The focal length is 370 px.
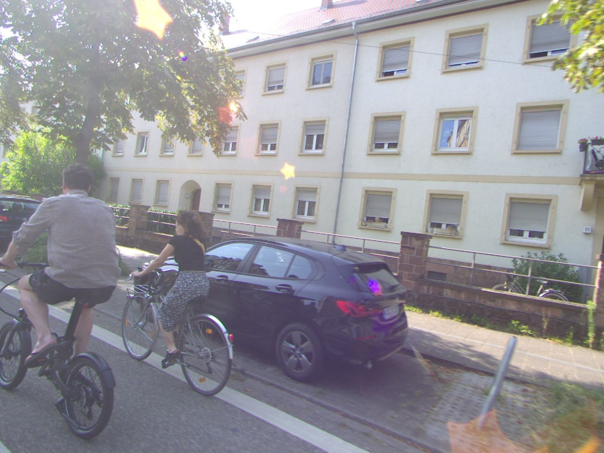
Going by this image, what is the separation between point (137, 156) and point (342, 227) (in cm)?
1633

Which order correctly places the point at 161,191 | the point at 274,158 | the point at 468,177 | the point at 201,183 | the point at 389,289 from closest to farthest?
the point at 389,289 → the point at 468,177 → the point at 274,158 → the point at 201,183 → the point at 161,191

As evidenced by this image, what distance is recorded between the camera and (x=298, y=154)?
57.9ft

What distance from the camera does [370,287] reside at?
419cm

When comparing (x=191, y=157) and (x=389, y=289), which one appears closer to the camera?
(x=389, y=289)

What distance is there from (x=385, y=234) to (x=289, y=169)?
5.76m

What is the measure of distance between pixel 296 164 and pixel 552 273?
36.6 ft

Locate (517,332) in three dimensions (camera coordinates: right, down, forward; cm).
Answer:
(407, 192, 684)

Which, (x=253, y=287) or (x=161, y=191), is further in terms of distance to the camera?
(x=161, y=191)

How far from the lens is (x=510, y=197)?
12499 mm

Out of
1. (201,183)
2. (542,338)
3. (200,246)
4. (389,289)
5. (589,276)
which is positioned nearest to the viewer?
(200,246)

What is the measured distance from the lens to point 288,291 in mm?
4107

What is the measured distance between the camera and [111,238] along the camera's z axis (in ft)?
8.34

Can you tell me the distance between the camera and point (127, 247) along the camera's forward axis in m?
2.55

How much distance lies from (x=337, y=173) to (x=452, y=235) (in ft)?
18.3

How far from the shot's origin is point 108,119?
10174 mm

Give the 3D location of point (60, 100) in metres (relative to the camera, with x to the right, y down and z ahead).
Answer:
(-5.38, -2.69, 8.57)

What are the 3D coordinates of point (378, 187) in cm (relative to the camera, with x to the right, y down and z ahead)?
(313, -156, 1530)

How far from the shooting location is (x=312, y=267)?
4282mm

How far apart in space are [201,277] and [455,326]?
5.53m

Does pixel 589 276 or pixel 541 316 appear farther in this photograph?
pixel 589 276

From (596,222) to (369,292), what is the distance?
35.9 feet

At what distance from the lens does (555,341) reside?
21.3 ft
